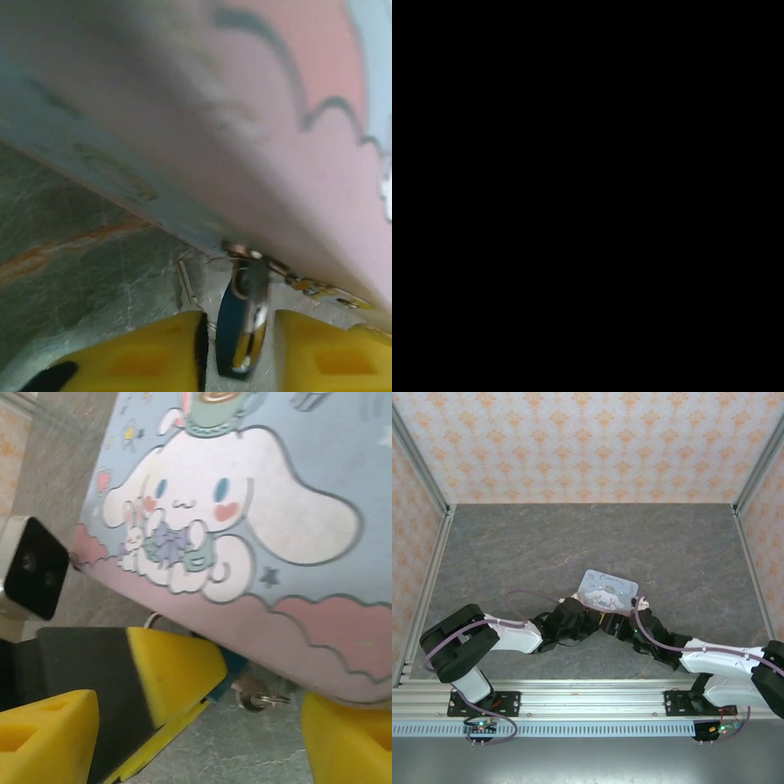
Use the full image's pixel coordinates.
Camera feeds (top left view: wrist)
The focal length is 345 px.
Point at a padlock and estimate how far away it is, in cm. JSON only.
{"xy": [235, 332], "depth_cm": 8.0}
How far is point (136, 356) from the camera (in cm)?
7.1
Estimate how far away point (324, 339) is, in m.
0.073
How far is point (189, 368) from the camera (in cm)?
6.8
